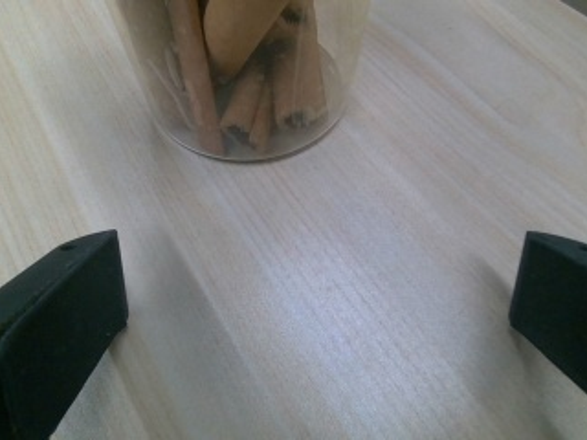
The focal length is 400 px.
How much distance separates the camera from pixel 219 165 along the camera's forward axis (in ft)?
0.379

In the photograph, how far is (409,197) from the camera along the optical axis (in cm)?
11.2

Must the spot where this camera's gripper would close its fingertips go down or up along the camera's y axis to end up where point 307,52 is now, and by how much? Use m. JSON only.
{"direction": "up", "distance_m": 0.046}

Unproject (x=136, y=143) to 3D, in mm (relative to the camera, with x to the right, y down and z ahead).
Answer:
(-47, -23, 118)

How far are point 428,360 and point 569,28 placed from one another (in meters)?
0.134

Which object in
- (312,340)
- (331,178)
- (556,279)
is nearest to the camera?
(556,279)

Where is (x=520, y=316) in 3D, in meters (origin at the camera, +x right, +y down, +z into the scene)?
(0.051, 0.022, 0.092)

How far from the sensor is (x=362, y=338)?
0.094 meters

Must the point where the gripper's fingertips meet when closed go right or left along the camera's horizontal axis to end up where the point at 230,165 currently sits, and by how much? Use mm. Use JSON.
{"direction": "left", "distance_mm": 24}

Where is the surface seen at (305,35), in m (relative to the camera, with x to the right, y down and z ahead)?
(0.003, -0.042, 0.091)

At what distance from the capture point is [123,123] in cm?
12.2

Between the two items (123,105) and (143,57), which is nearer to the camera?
(143,57)

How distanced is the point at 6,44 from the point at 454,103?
0.508 feet

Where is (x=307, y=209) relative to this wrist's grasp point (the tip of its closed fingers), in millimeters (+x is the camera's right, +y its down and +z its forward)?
(-2, -9, -3)

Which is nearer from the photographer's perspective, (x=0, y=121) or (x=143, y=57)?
(x=143, y=57)

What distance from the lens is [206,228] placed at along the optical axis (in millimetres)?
106

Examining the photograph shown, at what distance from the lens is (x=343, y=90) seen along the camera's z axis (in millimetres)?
116

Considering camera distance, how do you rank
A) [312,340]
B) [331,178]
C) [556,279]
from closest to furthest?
[556,279]
[312,340]
[331,178]

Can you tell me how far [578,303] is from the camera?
7.0 cm

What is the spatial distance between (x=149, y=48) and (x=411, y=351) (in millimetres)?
95

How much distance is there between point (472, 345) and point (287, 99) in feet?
0.246

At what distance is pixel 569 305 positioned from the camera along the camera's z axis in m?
0.072

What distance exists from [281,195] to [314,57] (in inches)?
1.44

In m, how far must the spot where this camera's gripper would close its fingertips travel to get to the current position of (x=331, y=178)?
0.019

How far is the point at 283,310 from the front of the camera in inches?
3.81
